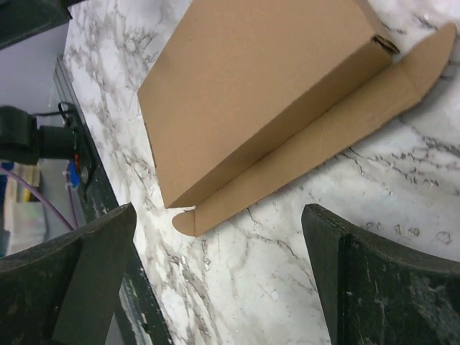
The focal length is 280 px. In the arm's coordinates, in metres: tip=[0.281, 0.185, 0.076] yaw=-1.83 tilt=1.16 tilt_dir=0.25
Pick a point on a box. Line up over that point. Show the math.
Box: pixel (245, 73)
Where the gripper would land: (289, 203)
Error right in the picture ≈ -0.007 m
Error up in the picture ≈ 0.083 m
Picture right, in the arm's axes = (cos(yaw), sin(yaw)) = (cos(-1.83), sin(-1.83)) = (-0.256, -0.967)
Picture up, in the arm's axes = (-sin(yaw), cos(yaw)) = (0.967, -0.256)
Move = error right × picture right + error up × picture up = -0.007 × (-0.256, -0.967) + 0.083 × (0.967, -0.256) = (0.082, -0.014) m
Target = tip + move = (0.281, 0.185) + (0.082, -0.014) = (0.363, 0.171) m
Length of the move = √(0.082² + (-0.014)²) = 0.083 m
Lined up before the move (within 0.02 m)? 0.083 ≥ 0.02, so no
